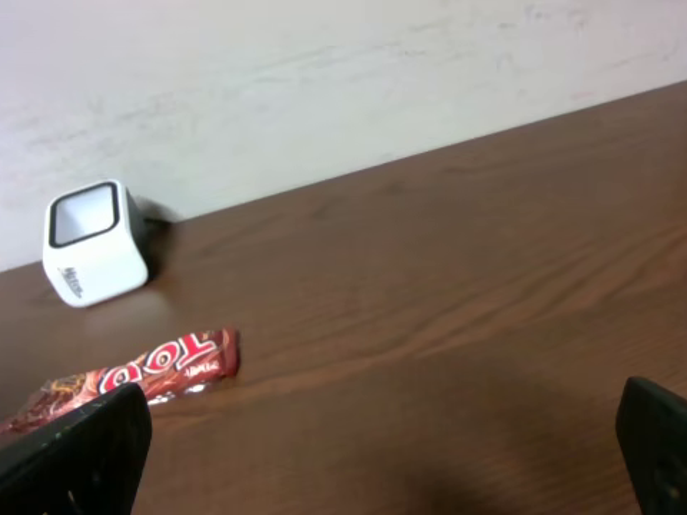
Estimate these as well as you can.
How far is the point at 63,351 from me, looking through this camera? 44.1 centimeters
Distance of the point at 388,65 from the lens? 54.3 centimeters
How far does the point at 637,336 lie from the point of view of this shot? 27.6 centimeters
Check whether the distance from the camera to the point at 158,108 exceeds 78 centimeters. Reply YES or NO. NO
